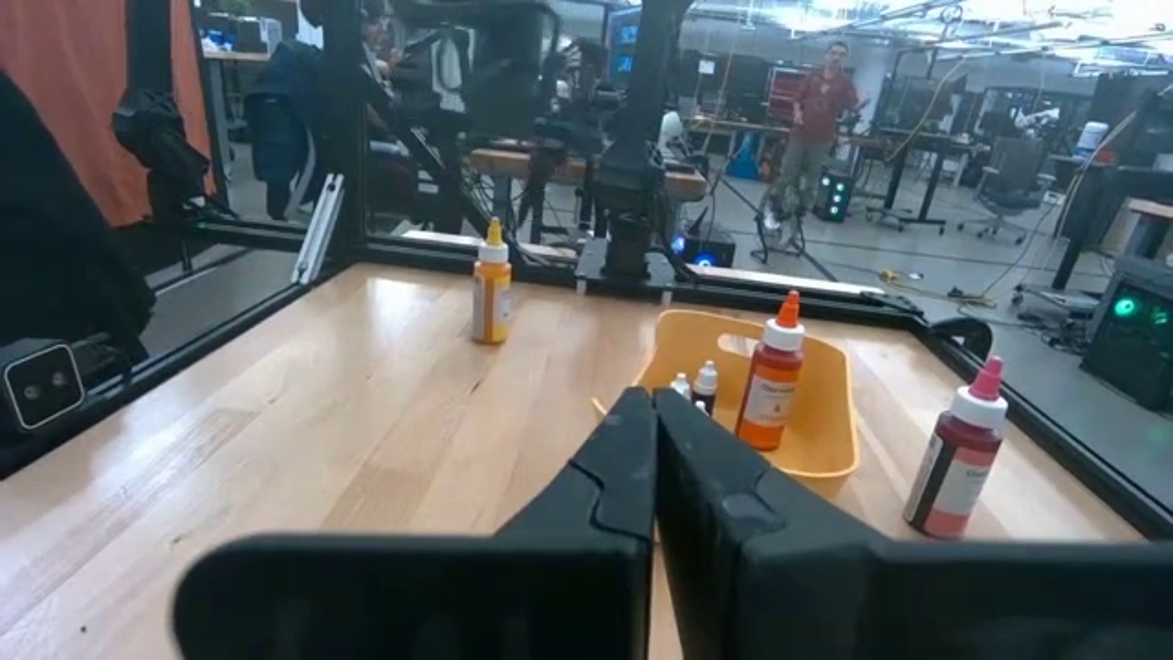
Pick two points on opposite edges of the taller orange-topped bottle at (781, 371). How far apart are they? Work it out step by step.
True size ≈ 3.3 cm
Edges: (752, 364), (798, 376)
Size in the image = √((798 − 752)² + (376 − 364)²) = 48 px
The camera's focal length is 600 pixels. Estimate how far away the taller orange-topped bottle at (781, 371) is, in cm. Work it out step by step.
Depth = focal length × true size / size in the image = 600 × 3.3 / 48 = 41.2 cm
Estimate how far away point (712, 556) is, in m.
0.068
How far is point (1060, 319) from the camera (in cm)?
342.7
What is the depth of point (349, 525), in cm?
33.3
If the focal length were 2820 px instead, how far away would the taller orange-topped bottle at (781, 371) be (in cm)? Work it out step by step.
Depth = focal length × true size / size in the image = 2820 × 3.3 / 48 = 193.9 cm
